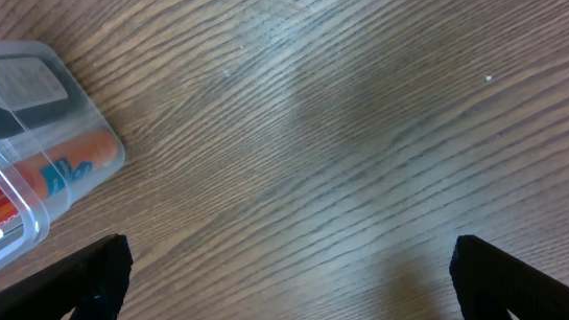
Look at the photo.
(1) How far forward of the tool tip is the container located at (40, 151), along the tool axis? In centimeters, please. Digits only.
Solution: 9.7
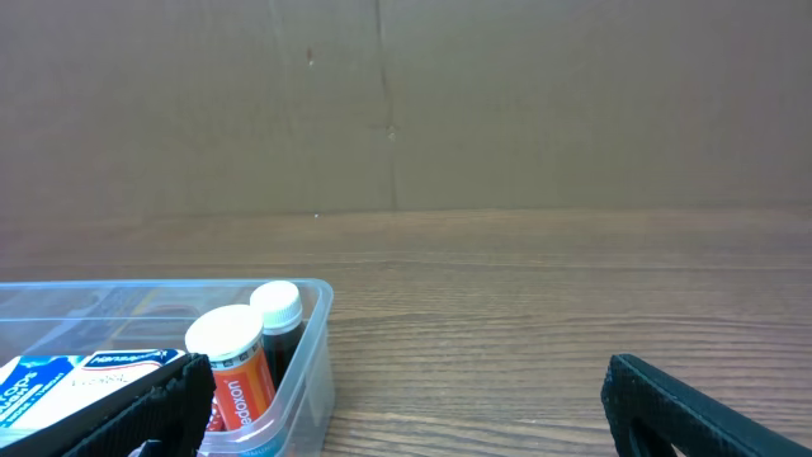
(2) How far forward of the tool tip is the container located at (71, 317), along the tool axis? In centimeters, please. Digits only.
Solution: 19.8
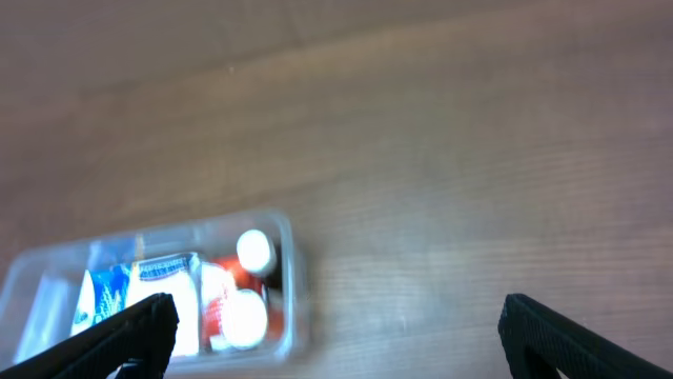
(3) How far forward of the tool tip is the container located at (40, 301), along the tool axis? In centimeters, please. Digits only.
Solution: 21.7
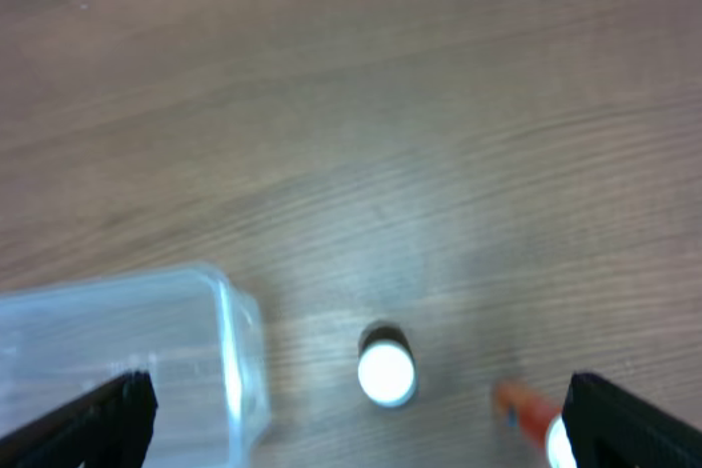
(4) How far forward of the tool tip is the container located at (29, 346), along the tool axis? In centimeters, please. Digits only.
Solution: 21.8
